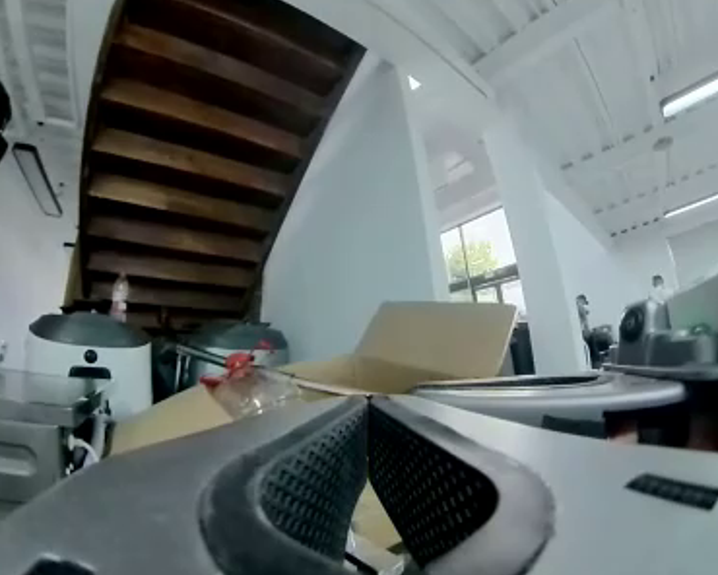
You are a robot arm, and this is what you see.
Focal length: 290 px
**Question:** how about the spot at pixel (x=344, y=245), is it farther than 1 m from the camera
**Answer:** Yes.

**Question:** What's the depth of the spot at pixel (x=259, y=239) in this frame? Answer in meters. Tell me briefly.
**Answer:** 2.08 m from the camera.

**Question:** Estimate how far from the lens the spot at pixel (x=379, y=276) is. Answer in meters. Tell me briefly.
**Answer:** Approximately 1.28 m.

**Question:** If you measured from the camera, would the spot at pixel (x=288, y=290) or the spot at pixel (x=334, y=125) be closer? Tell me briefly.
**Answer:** The spot at pixel (x=334, y=125) is closer.

